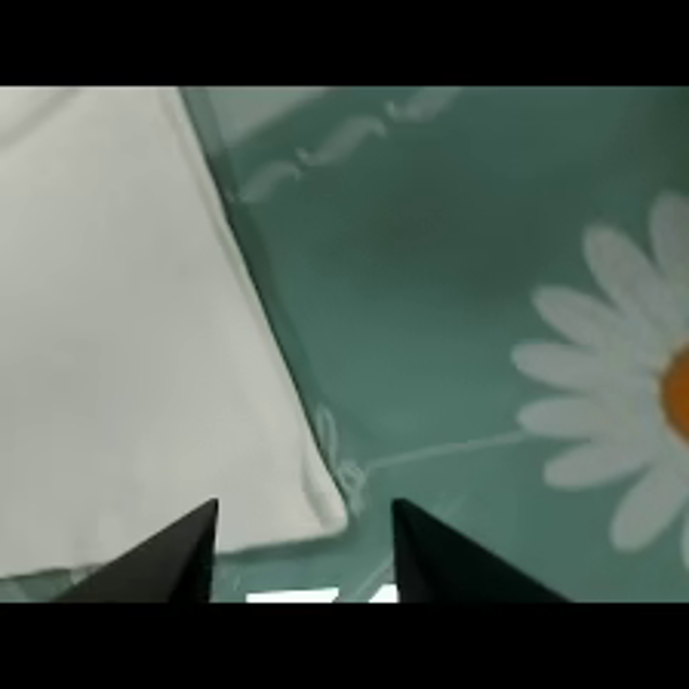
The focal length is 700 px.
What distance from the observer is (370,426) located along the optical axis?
10.69 inches

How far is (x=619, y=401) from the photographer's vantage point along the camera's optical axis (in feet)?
0.70

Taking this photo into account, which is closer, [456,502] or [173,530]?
[173,530]

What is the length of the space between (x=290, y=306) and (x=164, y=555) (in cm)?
14.4

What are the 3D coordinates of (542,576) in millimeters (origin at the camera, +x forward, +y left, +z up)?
(251, -87, -69)

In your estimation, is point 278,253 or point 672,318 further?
point 278,253

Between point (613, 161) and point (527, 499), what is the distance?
0.11 m

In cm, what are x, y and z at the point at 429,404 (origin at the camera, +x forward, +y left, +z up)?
(25.3, -4.7, -0.8)

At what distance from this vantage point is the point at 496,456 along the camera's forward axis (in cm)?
24.2

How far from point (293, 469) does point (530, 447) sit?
106mm

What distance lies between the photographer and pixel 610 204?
0.20 m

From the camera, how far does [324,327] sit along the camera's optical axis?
0.886 ft

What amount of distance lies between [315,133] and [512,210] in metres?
0.07

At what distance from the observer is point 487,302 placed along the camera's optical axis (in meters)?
0.23

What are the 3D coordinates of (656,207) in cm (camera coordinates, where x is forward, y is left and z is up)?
(19.3, -9.7, 4.8)

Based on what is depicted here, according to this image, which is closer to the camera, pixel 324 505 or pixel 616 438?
pixel 616 438

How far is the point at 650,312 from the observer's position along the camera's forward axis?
7.92 inches

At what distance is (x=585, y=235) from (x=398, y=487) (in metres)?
0.12

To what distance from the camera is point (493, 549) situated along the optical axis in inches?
10.18

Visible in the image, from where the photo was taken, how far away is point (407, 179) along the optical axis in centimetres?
23.1

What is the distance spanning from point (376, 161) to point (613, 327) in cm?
9.3
